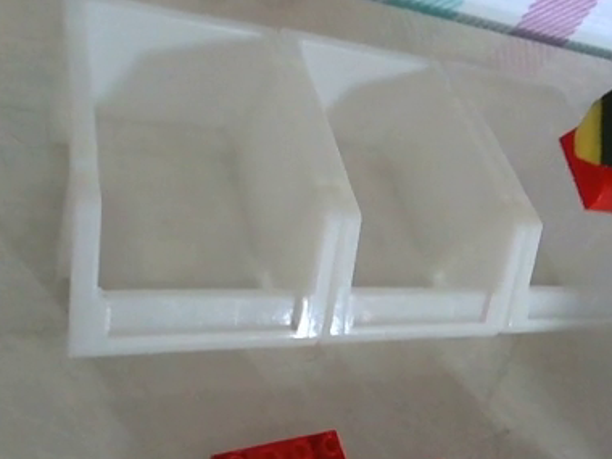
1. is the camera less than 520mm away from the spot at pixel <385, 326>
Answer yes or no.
yes
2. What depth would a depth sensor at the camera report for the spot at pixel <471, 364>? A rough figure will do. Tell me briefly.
The estimated depth of the spot at pixel <471, 364> from the camera is 386mm.
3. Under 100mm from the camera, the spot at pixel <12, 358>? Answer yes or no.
no
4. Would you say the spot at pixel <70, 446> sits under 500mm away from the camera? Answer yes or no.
yes
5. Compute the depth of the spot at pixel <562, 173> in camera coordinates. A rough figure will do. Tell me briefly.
The spot at pixel <562, 173> appears at a camera distance of 474mm.
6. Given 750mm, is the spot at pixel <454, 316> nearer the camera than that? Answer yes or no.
yes
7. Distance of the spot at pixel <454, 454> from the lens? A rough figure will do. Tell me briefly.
Measured from the camera, the spot at pixel <454, 454> is 341mm away.
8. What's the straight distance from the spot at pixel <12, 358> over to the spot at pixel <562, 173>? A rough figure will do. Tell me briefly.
Going straight from the spot at pixel <12, 358> to the spot at pixel <562, 173> covers 391mm.
